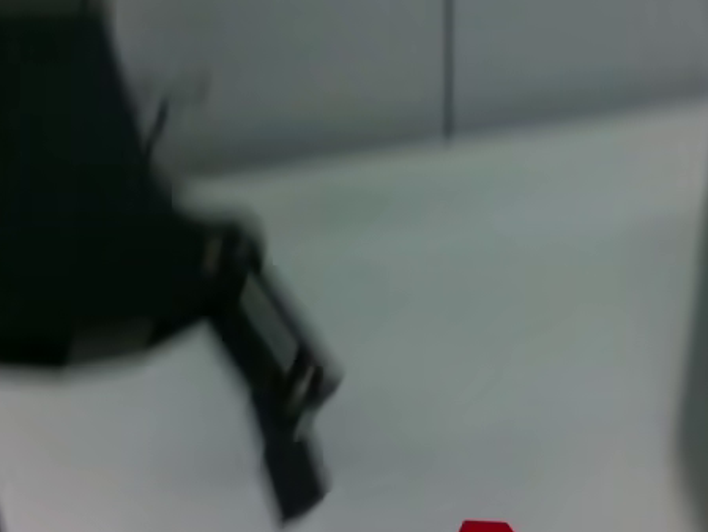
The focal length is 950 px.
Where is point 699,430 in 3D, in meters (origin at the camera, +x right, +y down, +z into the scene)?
(0.133, 0.063, 0.377)

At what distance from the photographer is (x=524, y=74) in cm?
67.6

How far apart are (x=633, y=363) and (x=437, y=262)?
0.126 metres

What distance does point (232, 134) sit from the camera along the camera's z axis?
678 mm

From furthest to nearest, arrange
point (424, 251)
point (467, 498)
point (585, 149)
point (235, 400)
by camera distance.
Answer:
point (585, 149)
point (424, 251)
point (235, 400)
point (467, 498)

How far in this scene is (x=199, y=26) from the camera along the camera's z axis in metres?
0.632

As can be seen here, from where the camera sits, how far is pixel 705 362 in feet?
1.188

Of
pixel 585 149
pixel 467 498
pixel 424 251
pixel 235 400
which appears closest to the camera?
pixel 467 498

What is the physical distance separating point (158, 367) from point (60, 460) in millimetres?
69

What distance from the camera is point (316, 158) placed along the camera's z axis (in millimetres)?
691

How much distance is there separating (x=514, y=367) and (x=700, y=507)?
11.1 cm

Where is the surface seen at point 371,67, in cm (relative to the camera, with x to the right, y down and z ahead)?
(1.2, -13.8, 66.0)

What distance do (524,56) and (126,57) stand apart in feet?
0.894

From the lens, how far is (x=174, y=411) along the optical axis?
1.510ft

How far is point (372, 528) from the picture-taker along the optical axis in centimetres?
39.5

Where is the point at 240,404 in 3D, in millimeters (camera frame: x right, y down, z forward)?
(-55, 67, 460)

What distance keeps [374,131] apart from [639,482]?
0.355 meters

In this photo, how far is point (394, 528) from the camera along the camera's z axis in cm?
39.5

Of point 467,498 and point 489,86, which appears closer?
point 467,498

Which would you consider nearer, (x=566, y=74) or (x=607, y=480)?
(x=607, y=480)

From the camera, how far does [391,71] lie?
664mm

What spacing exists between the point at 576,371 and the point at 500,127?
0.917ft

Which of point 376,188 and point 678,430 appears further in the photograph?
point 376,188
